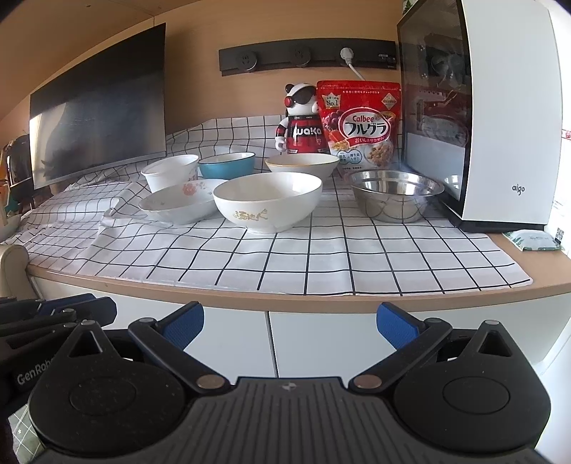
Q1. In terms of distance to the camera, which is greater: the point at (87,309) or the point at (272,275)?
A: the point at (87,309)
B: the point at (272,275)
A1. B

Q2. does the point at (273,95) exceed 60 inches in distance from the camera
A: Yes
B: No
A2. B

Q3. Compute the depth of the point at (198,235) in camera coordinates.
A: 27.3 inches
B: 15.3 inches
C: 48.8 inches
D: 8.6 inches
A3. B

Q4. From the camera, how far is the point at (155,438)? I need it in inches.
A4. 1.4 inches

